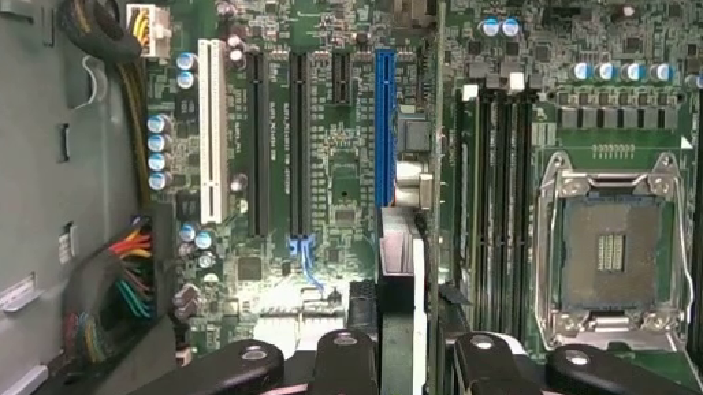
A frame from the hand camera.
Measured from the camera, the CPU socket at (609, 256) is 10.7 inches away.
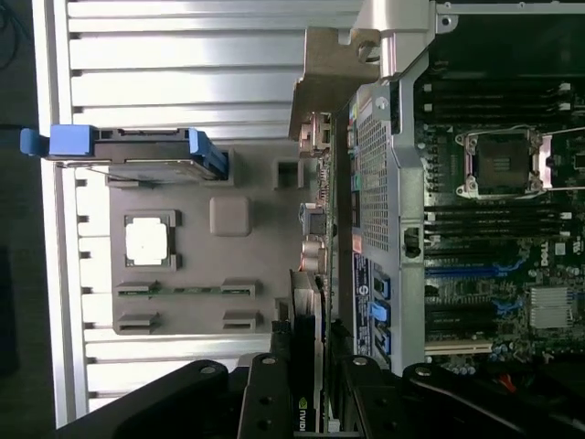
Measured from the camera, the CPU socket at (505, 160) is 15.3 inches away.
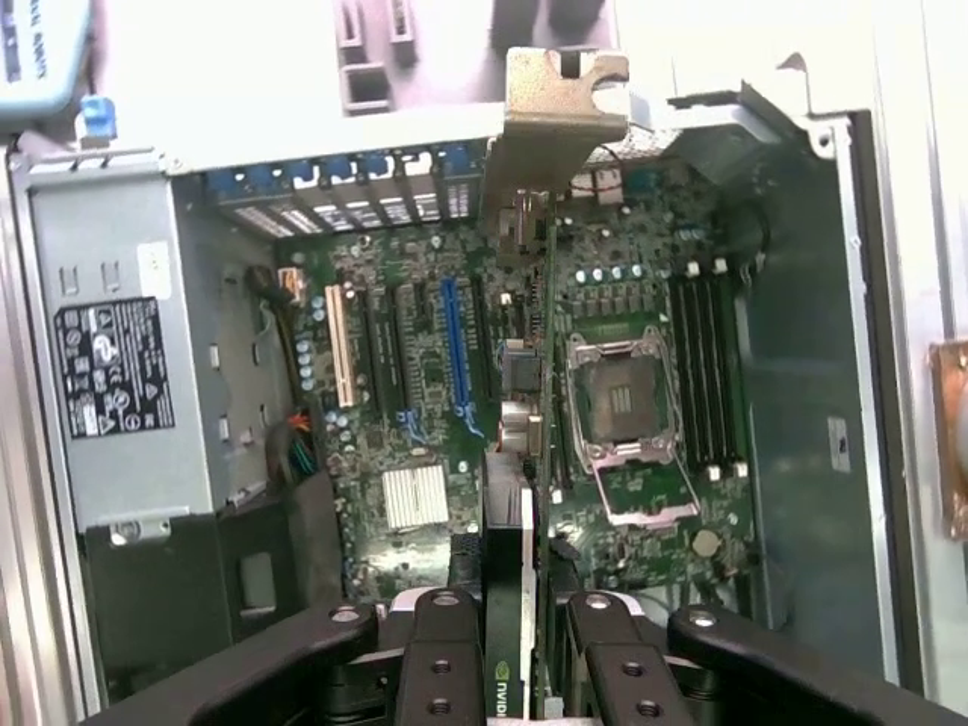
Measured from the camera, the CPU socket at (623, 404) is 17.2 inches away.
